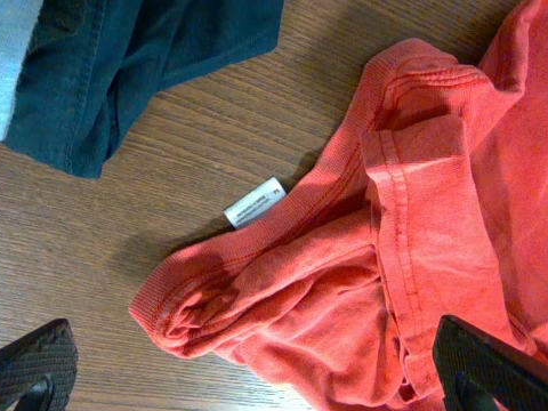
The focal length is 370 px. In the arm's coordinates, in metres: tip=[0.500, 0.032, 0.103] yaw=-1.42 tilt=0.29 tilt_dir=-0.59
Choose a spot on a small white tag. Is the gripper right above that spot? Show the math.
Small white tag: pixel (258, 201)
Spot straight below the gripper: (217, 220)
Offset right in the image: about 0.023 m
Offset up in the image: about 0.010 m
Image right, in the arm's axes = (cos(yaw), sin(yaw)) = (cos(-1.42), sin(-1.42)) = (0.150, -0.989)
Image up, in the arm's axes = (-sin(yaw), cos(yaw)) = (0.989, 0.150)
Move = offset right * image right + offset up * image up = 0.023 * (0.150, -0.989) + 0.010 * (0.989, 0.150) = (0.013, -0.021) m
Target = tip + move = (0.500, 0.032) + (0.013, -0.021) = (0.513, 0.011) m
Distance to move = sqrt(0.013^2 + (-0.021)^2) = 0.025 m
Lined up (within 0.02 m)? 0.025 >= 0.02, so no
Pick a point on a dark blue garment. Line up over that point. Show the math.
Dark blue garment: pixel (115, 49)
Spot straight below the gripper: (217, 220)
Offset right in the image: about -0.040 m
Offset up in the image: about 0.079 m
Image right, in the arm's axes = (cos(yaw), sin(yaw)) = (cos(-1.42), sin(-1.42)) = (0.150, -0.989)
Image up, in the arm's axes = (-sin(yaw), cos(yaw)) = (0.989, 0.150)
Move = offset right * image right + offset up * image up = -0.040 * (0.150, -0.989) + 0.079 * (0.989, 0.150) = (0.072, 0.051) m
Target = tip + move = (0.500, 0.032) + (0.072, 0.051) = (0.572, 0.083) m
Distance to move = sqrt(0.072^2 + 0.051^2) = 0.088 m
Lined up before the move (within 0.02 m)? 0.088 >= 0.02, so no
